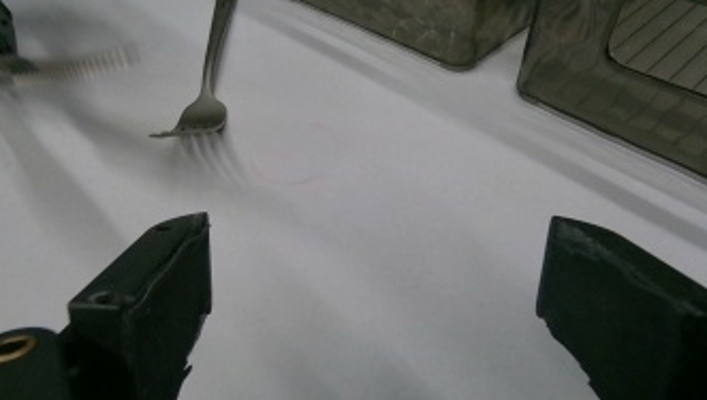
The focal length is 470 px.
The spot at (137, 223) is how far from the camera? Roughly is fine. 0.18 meters.
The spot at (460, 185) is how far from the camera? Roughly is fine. 0.19 meters.
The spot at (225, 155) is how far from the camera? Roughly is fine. 0.21 meters.
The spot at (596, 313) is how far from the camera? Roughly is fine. 0.08 meters.
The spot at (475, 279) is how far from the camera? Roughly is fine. 0.16 meters.
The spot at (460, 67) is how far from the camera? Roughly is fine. 0.24 meters.
